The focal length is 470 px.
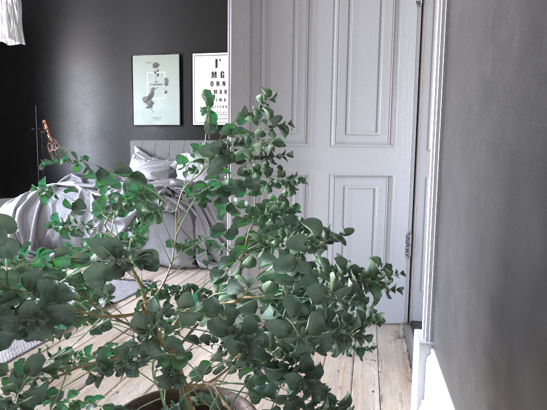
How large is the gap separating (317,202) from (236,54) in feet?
3.12

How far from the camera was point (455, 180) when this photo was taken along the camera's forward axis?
1.34m

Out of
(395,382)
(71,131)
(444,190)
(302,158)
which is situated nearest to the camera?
(444,190)

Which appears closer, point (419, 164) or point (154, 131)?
point (419, 164)

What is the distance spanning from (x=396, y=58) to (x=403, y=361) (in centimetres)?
165

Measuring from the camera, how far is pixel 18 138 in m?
7.84

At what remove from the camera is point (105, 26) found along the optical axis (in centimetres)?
734

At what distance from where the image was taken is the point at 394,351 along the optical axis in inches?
96.4

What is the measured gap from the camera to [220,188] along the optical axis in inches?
36.7

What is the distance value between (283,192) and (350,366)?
1369 mm

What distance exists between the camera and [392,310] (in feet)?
9.36

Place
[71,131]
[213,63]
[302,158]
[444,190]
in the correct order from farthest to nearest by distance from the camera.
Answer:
1. [71,131]
2. [213,63]
3. [302,158]
4. [444,190]

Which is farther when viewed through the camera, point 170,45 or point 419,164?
point 170,45

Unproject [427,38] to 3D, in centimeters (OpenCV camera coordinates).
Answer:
(88, -101, 271)

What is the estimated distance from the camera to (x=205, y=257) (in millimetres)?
4429

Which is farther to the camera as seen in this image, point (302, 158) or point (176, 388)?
point (302, 158)

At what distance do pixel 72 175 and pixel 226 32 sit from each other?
3.17 metres

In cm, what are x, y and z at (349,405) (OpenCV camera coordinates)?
(12, 31, 77)

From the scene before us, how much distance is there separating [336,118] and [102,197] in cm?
183

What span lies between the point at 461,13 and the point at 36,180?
25.9ft

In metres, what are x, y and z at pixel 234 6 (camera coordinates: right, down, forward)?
(-0.22, -1.14, 2.61)

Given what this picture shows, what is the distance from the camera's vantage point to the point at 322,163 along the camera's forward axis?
8.96 feet

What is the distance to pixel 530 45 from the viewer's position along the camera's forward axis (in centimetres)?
74
